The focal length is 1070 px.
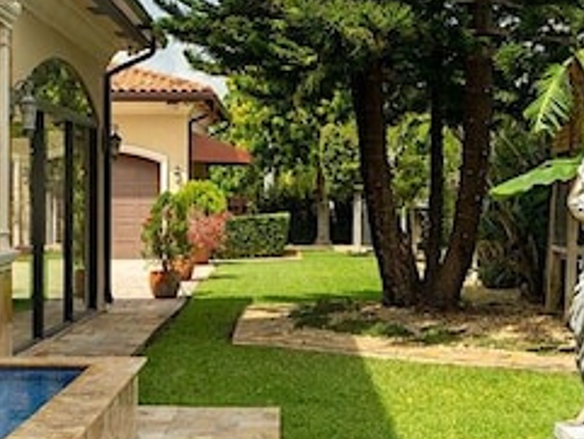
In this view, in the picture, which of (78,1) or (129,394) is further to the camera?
(78,1)

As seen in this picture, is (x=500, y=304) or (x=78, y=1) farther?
(x=500, y=304)

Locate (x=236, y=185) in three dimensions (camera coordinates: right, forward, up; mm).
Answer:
(-1743, 33287, 1071)

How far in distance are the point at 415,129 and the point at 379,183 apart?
1364 centimetres

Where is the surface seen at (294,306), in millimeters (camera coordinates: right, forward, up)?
(38, 17307, -1401)

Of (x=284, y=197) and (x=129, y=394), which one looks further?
(x=284, y=197)

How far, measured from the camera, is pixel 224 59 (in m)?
16.3

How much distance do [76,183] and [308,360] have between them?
4421 millimetres

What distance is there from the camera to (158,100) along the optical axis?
27.5 m

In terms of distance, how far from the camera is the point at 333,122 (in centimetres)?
3138

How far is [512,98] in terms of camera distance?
16.4 meters

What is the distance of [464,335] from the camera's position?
46.8 ft

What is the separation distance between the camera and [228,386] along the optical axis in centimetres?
1039

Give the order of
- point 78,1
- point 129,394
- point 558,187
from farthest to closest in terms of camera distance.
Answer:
point 558,187 > point 78,1 > point 129,394

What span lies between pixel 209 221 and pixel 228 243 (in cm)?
530

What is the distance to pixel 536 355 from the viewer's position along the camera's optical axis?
12.9 meters

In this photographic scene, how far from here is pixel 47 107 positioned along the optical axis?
478 inches

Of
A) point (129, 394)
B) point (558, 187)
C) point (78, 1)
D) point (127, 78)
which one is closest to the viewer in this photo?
point (129, 394)

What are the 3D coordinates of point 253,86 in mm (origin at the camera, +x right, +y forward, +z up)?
(-652, 17841, 2243)

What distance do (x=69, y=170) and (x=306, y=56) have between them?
3.72 metres

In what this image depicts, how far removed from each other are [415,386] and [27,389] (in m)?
4.85

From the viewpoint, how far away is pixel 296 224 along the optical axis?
35.9 metres

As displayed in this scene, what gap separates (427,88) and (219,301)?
506 centimetres
